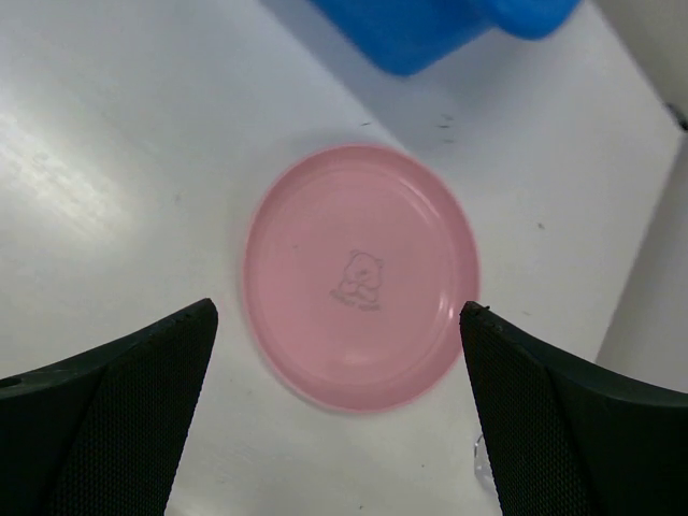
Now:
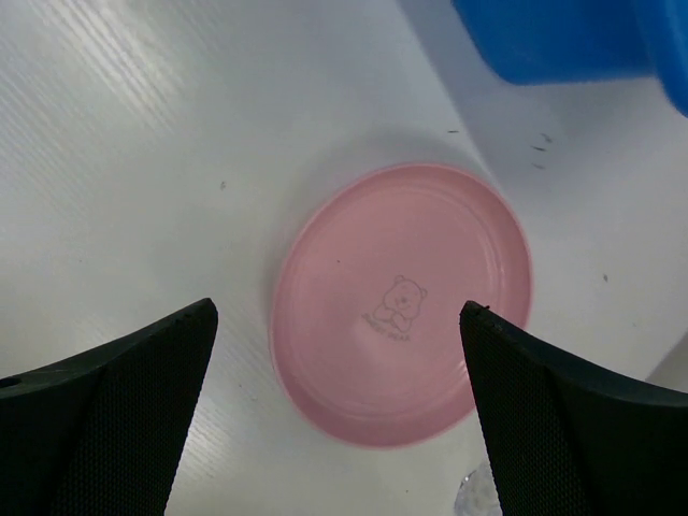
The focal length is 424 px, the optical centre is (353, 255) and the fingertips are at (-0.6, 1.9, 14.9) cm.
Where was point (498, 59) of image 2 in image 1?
[381, 56]
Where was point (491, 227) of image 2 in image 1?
[423, 195]
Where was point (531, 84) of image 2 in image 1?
[414, 71]
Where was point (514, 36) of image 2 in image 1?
[385, 32]
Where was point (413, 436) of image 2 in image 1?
[405, 396]
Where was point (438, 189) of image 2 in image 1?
[367, 170]
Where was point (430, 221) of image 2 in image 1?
[369, 199]
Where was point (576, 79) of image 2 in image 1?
[443, 51]
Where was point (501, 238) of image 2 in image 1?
[435, 203]
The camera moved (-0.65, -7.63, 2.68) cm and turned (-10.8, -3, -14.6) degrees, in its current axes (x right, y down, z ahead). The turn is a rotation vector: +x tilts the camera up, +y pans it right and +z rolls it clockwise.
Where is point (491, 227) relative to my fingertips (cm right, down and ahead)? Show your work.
In image 1: (423, 195)
Lens distortion: small
Corrected for the turn = (423, 195) rotated by (10.8, 3, 14.6) degrees = (473, 134)
Shift in y = 134 - 227 = -93 px
Pixels from centre = 134 - 255 = -121 px
Depth = (focal length * move down - pixels from centre * move ahead) / shift = (424 * (-7.63) - (-121) * 2.68) / (-93) = (-3235.12 - (-324.28)) / (-93) = -2910.84 / (-93) = 31.3 cm
Right of the camera = (x - centre x) * depth / focal length = (491 - 353) * 31.3 / 424 = 10.2 cm
Down from the camera = (y - centre y) * depth / focal length = (227 - 255) * 31.3 / 424 = -2.1 cm
From the fingertips = (right, down, depth) - fingertips = (10.2, -2.1, 31.3) - (-0.6, 1.9, 14.9) = (10.8, -4.0, 16.4) cm
Is that point where the fingertips would close? no
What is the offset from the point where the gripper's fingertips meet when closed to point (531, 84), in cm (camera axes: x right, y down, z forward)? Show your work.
In image 1: (414, 71)
Lens distortion: small
Corrected for the turn = (414, 71) rotated by (10.8, 3, 14.6) degrees = (505, -8)
Shift in y = -8 - 84 = -92 px
Pixels from centre = -8 - 255 = -263 px
Depth = (focal length * move down - pixels from centre * move ahead) / shift = (424 * (-7.63) - (-263) * 2.68) / (-92) = (-3235.12 - (-704.84)) / (-92) = -2530.28 / (-92) = 27.5 cm
Right of the camera: about 11.7 cm
Down from the camera: about -11.3 cm
From the fingertips = (right, down, depth) - fingertips = (11.7, -11.3, 27.5) - (-0.6, 1.9, 14.9) = (12.3, -13.2, 12.6) cm
Is that point where the fingertips would close? no
